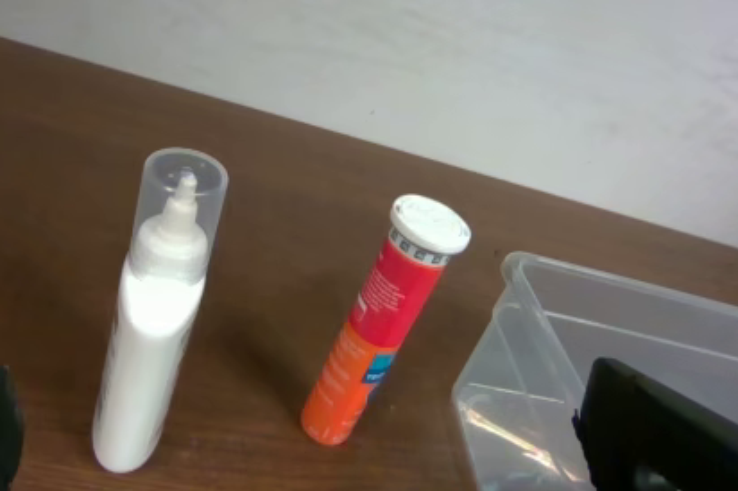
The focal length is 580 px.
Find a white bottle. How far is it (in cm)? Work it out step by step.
Location: (187, 178)
Edges: (118, 303), (192, 319)
Size in the image = √((192 - 118)² + (319 - 303)²) = 76 px
True size ≈ 2.6 cm
Distance from the camera = focal length · true size / size in the image = 580 · 2.6 / 76 = 19.8 cm
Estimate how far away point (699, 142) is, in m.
0.670
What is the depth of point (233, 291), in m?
0.372
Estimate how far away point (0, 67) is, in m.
0.518
